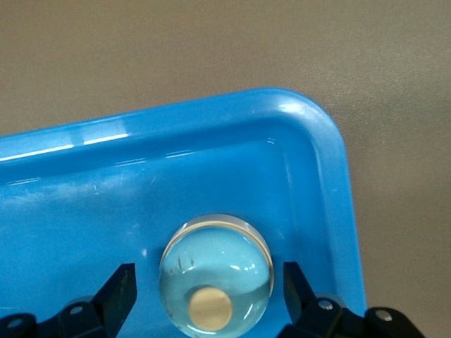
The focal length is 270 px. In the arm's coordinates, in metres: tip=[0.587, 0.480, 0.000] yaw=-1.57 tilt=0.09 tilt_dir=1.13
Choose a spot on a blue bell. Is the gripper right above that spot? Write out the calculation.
Blue bell: pixel (216, 271)
Spot straight below the gripper: (209, 269)
Gap right in the image ≈ 0.008 m
Gap up in the image ≈ 0.014 m
Image right, in the arm's axes = (cos(yaw), sin(yaw)) = (cos(-1.57), sin(-1.57)) = (0.001, -1.000)
Image up, in the arm's axes = (-sin(yaw), cos(yaw)) = (1.000, 0.001)
Move = gap right × image right + gap up × image up = 0.008 × (0.001, -1.000) + 0.014 × (1.000, 0.001) = (0.014, -0.008) m
Goal = tip + move = (0.587, 0.480) + (0.014, -0.008) = (0.601, 0.472) m
Length of the move = √(0.014² + (-0.008)²) = 0.016 m
Lined up (within 0.02 m)? 0.016 < 0.02, so yes
